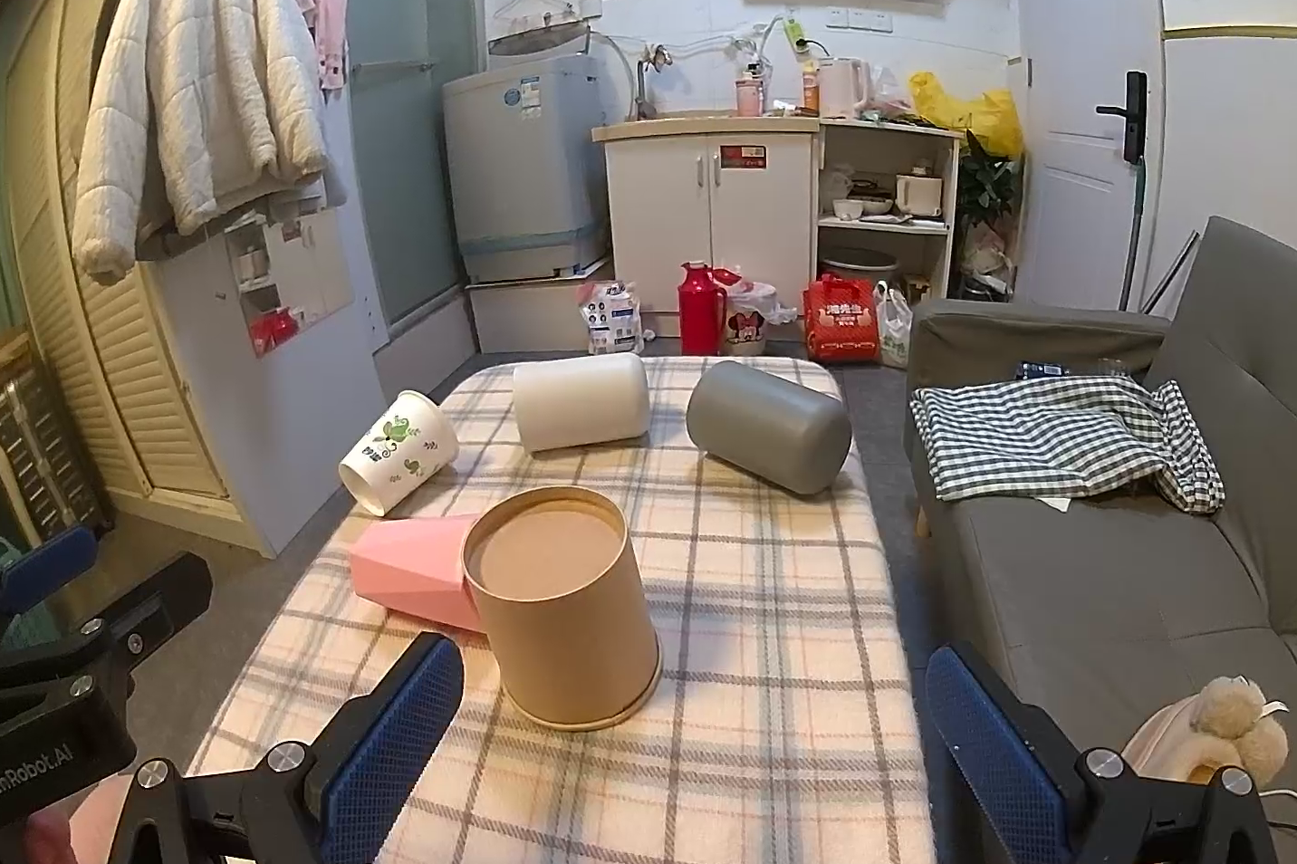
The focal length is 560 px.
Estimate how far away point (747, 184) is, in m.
1.67
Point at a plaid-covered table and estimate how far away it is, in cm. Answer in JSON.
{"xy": [771, 777], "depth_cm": 22.3}
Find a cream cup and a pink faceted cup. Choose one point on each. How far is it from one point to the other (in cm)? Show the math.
Cream cup: at (582, 401), depth ≈ 41.8 cm
Pink faceted cup: at (417, 573), depth ≈ 26.7 cm
Difference in the image plane ≈ 12.5 cm
Depth difference = 41.8 - 26.7 = 15.1 cm
Straight-line distance = √(difference in the image plane² + depth difference²) = √(12.5² + 15.1²) = 19.6 cm
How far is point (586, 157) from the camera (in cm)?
173.4
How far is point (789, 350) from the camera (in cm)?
187.3
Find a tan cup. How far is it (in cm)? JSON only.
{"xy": [564, 607], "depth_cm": 20.7}
